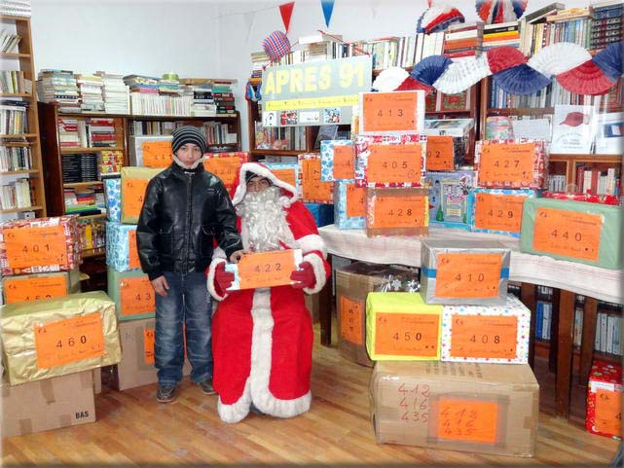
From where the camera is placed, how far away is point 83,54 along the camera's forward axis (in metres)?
4.66

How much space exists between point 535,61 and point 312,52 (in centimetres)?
174

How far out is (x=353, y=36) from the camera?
4.45 metres

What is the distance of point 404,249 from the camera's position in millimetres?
2676

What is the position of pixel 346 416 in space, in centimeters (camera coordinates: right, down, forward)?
(15, 83, 246)

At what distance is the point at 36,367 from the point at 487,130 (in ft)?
8.77

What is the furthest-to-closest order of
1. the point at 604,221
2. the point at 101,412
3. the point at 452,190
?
1. the point at 452,190
2. the point at 101,412
3. the point at 604,221

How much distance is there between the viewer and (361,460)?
6.97 ft

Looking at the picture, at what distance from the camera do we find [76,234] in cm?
261

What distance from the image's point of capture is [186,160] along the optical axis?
2.47 metres

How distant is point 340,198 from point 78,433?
1.70 meters

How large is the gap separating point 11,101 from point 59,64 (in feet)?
2.43

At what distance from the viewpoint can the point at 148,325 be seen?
2754 millimetres

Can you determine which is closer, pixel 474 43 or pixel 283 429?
pixel 283 429

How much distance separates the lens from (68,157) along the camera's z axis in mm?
4465

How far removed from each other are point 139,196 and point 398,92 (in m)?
1.39

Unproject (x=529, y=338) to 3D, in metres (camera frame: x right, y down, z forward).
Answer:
(0.90, 0.43, 2.26)

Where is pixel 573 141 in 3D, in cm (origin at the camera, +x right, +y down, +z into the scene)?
(144, -51, 298)

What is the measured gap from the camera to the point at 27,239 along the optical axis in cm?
247

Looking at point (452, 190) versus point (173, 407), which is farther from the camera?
point (452, 190)

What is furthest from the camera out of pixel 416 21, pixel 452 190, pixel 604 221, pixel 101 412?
pixel 416 21

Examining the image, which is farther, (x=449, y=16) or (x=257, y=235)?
(x=449, y=16)

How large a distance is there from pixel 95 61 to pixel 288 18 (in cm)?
174
